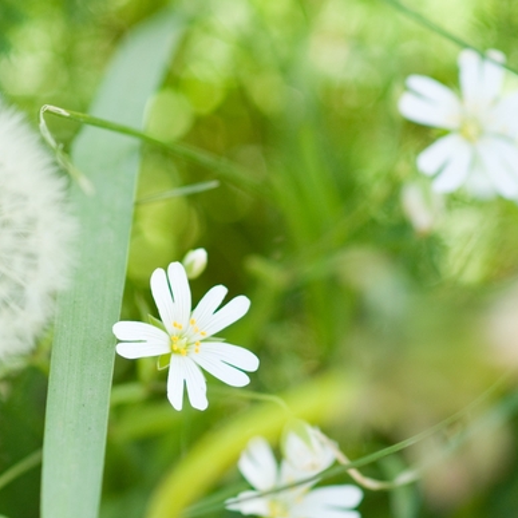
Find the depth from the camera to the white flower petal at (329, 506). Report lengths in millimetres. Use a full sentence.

Measured from the camera, the white flower petal at (329, 506) is 161 millimeters away.

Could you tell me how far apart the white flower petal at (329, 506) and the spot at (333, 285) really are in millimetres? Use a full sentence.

Between the white flower petal at (329, 506) and the spot at (333, 285), the distance is 59 millimeters.

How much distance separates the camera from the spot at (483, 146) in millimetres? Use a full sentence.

The spot at (483, 146) has a depth from the camera of 164 millimeters.

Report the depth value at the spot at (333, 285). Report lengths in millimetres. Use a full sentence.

Along the camera's viewing axis, the spot at (333, 285) is 208 millimeters out.

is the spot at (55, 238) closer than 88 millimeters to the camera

No.

